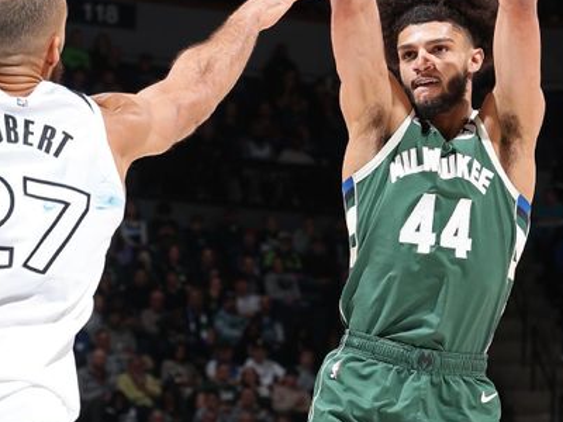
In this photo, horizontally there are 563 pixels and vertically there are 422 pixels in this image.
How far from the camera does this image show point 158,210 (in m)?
21.4

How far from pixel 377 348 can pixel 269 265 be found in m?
15.3

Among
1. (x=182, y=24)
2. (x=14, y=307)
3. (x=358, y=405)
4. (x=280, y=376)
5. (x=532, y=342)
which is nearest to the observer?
(x=14, y=307)

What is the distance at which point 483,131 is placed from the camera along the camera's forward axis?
6.06 m

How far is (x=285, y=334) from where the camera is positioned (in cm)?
1984

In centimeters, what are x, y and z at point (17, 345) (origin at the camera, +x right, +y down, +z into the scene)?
(-63, 32, 433)

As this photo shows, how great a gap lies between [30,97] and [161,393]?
1337cm

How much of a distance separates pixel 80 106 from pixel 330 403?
1.63m

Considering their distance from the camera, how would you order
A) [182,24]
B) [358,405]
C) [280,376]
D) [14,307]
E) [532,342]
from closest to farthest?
1. [14,307]
2. [358,405]
3. [280,376]
4. [532,342]
5. [182,24]

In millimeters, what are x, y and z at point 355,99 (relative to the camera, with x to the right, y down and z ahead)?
(247, -373, 6023)

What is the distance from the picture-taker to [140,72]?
934 inches

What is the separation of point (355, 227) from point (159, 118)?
1395mm

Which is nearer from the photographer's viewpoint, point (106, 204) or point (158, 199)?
point (106, 204)

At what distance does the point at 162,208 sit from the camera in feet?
69.8

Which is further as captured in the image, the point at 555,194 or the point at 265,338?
the point at 555,194

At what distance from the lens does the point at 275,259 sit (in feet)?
69.6

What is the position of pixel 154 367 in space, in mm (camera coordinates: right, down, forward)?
(-1302, 1602, 18579)

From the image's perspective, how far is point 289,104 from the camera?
24.5 m

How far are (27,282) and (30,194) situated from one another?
0.69ft

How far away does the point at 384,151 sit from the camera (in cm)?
600

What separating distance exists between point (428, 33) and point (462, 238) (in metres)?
0.75

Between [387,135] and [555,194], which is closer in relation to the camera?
[387,135]

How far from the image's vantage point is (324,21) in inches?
1099
